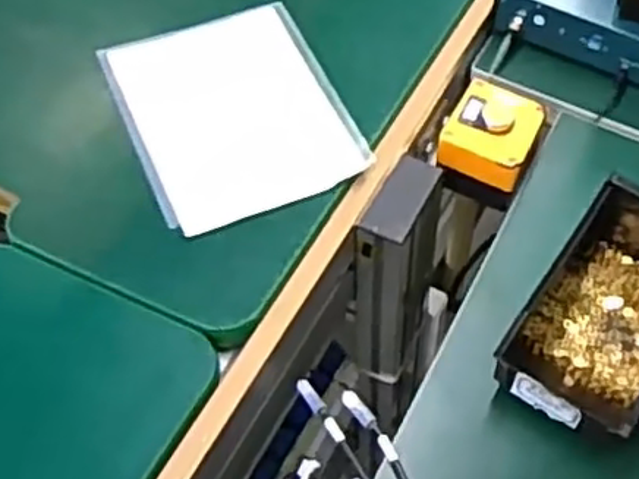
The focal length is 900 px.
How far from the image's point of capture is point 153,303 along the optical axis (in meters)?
0.648

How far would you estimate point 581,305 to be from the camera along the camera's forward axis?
0.661 m

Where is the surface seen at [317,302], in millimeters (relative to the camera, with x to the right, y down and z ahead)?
(1, 46, 664)

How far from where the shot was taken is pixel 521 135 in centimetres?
71.8

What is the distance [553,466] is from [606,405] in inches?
2.36

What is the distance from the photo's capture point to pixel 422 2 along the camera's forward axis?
804 millimetres

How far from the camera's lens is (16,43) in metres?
0.761

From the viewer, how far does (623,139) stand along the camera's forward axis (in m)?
0.755

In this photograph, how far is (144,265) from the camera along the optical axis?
2.191 feet

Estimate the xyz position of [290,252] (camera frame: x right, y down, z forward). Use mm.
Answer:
(-18, 9, 657)

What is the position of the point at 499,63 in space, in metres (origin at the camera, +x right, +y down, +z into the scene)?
(0.165, -0.160, 0.800)

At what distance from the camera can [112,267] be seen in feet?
2.191

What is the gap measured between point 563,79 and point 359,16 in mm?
190

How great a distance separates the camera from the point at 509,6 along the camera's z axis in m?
0.795
